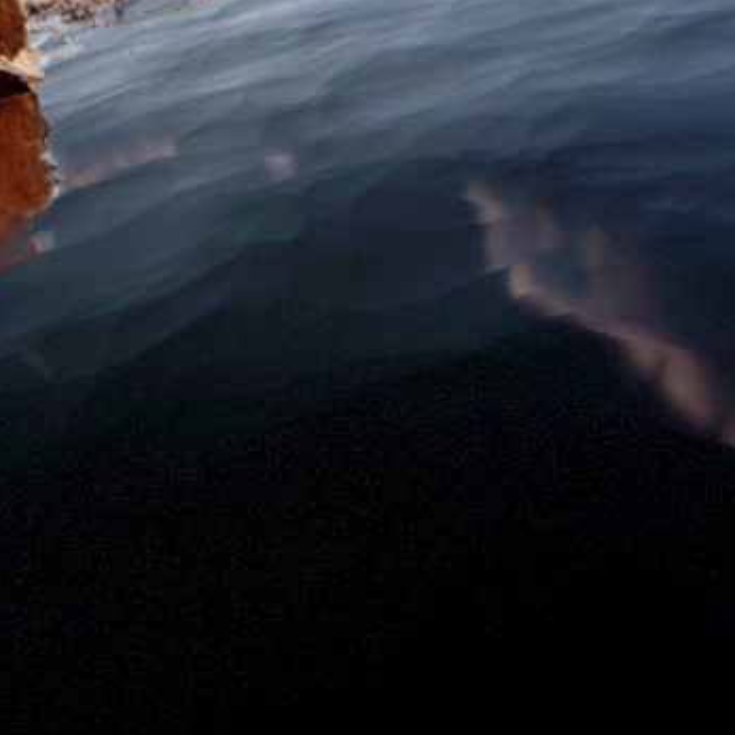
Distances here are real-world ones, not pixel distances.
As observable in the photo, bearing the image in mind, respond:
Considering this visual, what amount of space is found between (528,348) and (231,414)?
5105 millimetres

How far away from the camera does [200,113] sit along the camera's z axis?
25.6 m

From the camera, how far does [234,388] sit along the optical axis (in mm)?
11851

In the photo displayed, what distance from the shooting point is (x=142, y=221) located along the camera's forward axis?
1837cm

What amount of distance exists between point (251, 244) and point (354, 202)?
2972 millimetres

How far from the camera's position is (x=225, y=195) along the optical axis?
747 inches

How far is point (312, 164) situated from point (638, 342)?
11.4 metres

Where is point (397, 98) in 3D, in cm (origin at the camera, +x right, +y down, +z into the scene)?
(69, -852, 2400)

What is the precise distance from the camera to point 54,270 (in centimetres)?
1655

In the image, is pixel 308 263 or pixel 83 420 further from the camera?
pixel 308 263

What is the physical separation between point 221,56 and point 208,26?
7.16m

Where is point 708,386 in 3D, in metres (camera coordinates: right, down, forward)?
(4.90, 0.39, 10.95)

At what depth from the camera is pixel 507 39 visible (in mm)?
27930

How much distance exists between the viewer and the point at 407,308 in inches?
533

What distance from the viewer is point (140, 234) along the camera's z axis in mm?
17717

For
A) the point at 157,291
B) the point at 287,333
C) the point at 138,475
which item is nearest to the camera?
the point at 138,475

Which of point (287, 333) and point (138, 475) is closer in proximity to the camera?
point (138, 475)

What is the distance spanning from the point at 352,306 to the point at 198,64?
75.2 feet

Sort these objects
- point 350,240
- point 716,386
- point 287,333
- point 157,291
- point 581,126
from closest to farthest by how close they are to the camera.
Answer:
point 716,386, point 287,333, point 157,291, point 350,240, point 581,126

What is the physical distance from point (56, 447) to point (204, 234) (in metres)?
7.91

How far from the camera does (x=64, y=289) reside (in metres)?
15.6

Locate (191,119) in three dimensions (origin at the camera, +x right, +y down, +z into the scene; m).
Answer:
(-6.48, -8.69, 25.08)

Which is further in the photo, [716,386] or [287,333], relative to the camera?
[287,333]
